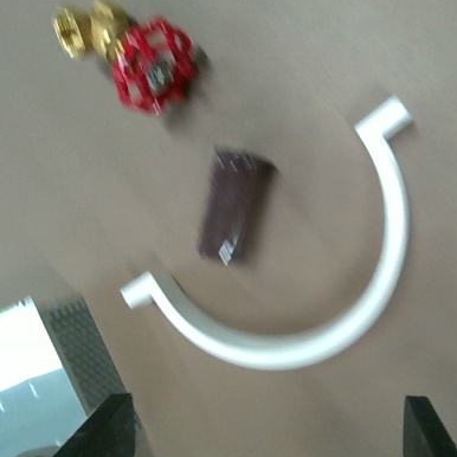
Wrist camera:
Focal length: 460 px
In the real world, the longest dimension of the dark brown electrolytic capacitor is about 0.064 m.
The dark brown electrolytic capacitor measures 0.028 m across.
Looking through the camera, the dark brown electrolytic capacitor is about 0.256 m away.
